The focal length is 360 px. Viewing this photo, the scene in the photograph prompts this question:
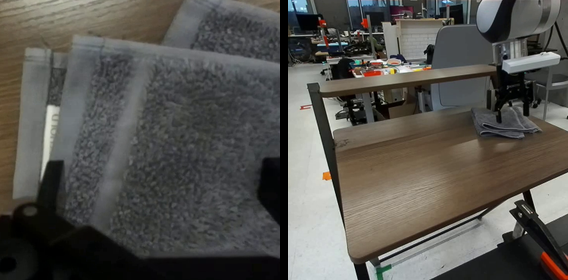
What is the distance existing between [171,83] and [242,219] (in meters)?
0.076

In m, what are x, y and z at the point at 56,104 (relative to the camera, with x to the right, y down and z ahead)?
(-0.045, -0.019, 0.190)

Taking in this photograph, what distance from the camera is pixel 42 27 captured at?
7.45 inches

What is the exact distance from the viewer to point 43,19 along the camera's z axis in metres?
0.189

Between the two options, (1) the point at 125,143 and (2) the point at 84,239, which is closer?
(2) the point at 84,239

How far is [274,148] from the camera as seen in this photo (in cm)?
18.1

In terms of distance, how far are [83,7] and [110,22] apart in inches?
0.63

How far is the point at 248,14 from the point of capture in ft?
0.577

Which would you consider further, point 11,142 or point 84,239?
point 11,142

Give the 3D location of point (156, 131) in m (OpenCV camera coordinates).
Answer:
(0.008, -0.004, 0.181)

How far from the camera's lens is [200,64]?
173 millimetres

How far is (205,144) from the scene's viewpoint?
181 millimetres

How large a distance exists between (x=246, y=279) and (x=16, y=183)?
0.147m

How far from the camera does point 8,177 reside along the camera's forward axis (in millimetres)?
203

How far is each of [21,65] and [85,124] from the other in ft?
0.162

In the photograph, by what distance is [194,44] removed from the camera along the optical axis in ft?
0.596

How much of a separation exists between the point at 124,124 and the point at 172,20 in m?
0.059

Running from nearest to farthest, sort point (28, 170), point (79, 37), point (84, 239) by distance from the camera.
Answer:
point (84, 239)
point (79, 37)
point (28, 170)

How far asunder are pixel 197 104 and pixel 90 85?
0.175 ft

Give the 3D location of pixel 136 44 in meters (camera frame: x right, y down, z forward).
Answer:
(-0.002, -0.046, 0.174)

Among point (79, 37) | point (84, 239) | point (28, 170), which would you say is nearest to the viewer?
point (84, 239)

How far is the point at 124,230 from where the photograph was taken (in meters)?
0.191

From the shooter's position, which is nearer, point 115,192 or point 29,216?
point 29,216
